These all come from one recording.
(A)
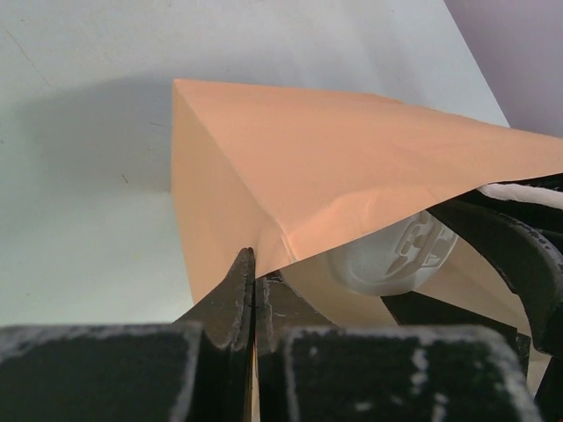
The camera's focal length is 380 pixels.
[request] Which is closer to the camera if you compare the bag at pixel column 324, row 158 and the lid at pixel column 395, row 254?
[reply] The bag
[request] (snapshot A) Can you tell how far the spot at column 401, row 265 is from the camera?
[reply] 9.0in
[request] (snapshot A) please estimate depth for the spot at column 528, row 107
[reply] 27.9in
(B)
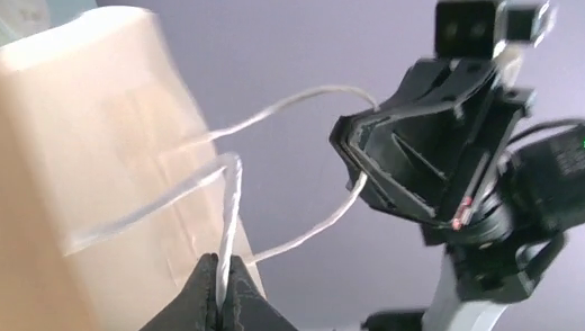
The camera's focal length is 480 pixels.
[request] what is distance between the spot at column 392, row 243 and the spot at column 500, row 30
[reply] 22.1in
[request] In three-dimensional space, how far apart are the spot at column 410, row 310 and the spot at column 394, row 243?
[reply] 9.0in
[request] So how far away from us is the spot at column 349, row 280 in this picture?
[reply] 34.4in
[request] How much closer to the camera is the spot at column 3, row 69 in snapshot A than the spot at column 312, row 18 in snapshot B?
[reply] 20.5in
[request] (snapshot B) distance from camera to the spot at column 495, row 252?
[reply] 15.1in
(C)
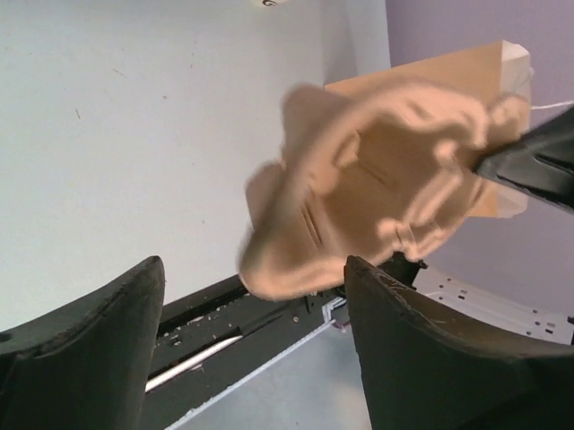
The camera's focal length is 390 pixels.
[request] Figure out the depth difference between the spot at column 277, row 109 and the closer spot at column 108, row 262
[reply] 6.7in
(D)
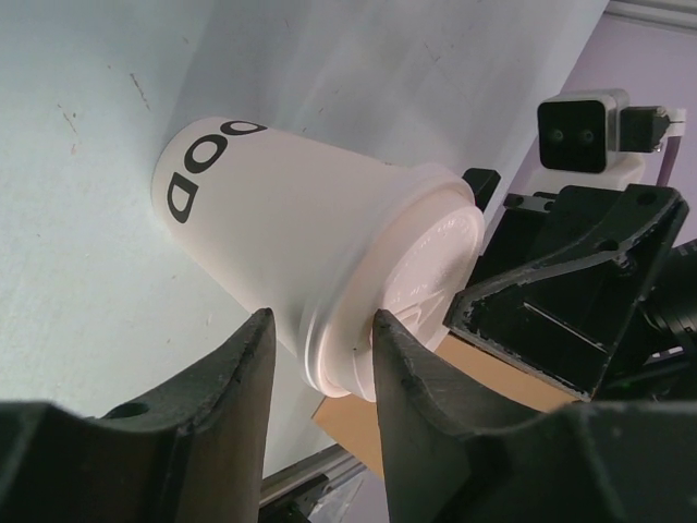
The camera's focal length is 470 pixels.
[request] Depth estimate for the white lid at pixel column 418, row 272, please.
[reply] 5.9in
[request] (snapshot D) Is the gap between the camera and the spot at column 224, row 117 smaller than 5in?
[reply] No
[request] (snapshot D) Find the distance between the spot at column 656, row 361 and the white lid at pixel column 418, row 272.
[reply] 8.2in
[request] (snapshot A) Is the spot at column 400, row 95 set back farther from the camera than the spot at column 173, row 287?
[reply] Yes
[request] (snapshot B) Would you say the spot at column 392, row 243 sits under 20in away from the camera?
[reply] No
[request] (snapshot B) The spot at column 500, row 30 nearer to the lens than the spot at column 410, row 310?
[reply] Yes
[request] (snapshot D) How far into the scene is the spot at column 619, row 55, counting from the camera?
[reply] 27.1in
